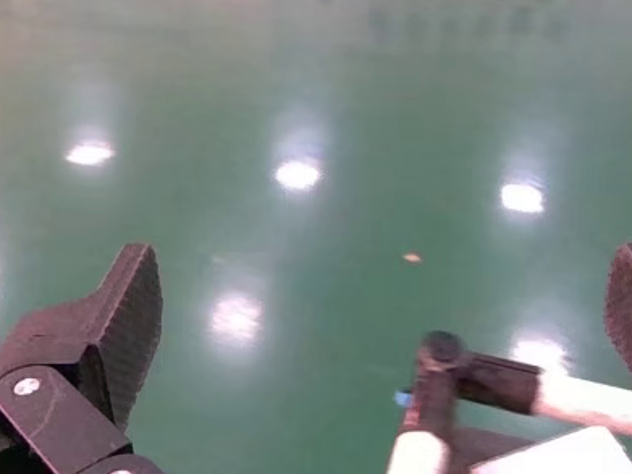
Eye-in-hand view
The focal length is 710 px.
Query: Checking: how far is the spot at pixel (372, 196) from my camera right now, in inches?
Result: Roughly 88.8 inches.
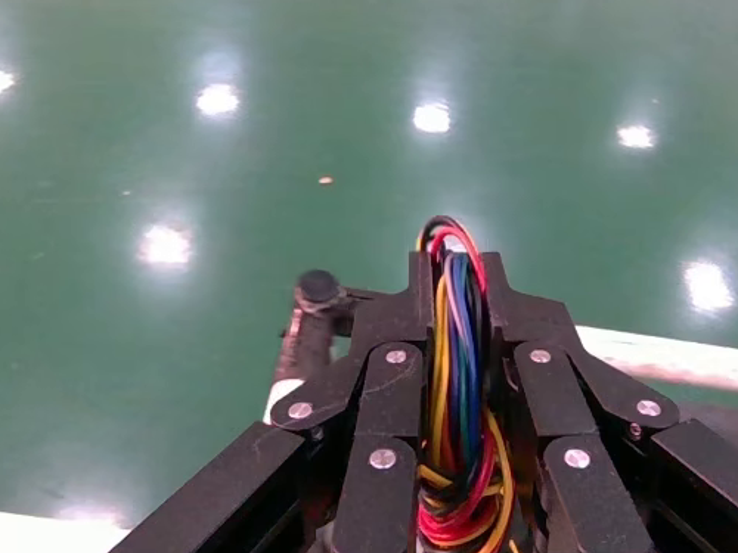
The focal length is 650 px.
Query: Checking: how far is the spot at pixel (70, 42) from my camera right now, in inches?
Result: Roughly 90.3 inches.
